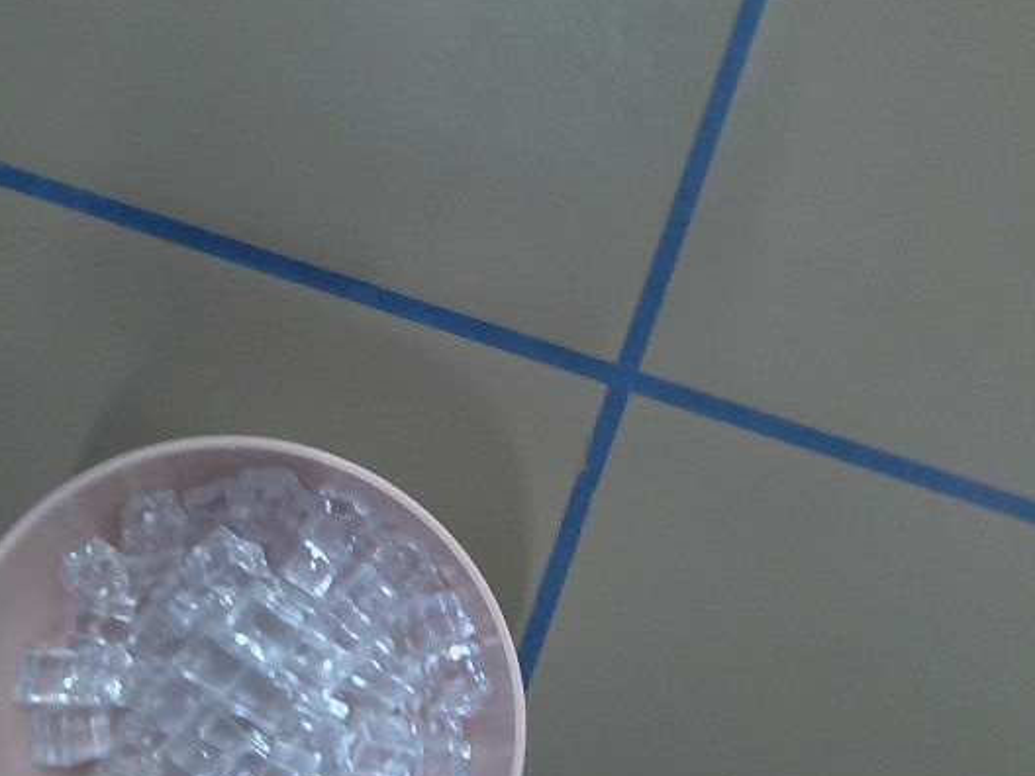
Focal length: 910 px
Q1. Is there more horizontal room between the ice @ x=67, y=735 and the left edge of the photo than between it and the right edge?
[A] yes [B] no
A1. B

Q2. If the camera rolled a half turn around its lens axis, which side of the image would the ice be on, left or right?
[A] left [B] right
A2. B

